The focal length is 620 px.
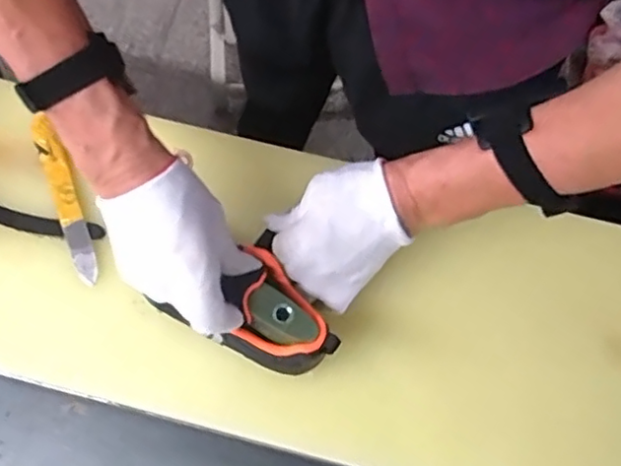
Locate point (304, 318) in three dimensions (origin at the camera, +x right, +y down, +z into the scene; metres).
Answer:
(-0.008, 0.066, 0.478)

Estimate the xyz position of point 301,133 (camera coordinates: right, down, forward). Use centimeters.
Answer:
(-2.3, -17.2, 105.8)

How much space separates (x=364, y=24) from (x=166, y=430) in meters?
0.398

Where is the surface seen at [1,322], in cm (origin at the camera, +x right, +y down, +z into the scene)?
(-27.6, 7.9, 52.3)

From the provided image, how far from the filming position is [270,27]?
2.167 feet

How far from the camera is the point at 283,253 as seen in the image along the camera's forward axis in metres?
0.496

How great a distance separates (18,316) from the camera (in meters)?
0.526

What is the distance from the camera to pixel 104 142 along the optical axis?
401 millimetres

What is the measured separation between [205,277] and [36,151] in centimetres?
28.1

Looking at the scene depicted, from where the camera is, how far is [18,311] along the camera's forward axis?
1.728ft

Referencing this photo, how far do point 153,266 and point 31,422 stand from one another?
23.6cm

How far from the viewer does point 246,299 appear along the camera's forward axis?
0.469 meters

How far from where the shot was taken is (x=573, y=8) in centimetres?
49.6

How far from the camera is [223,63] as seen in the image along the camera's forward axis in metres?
1.341

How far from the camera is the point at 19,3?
34.4cm
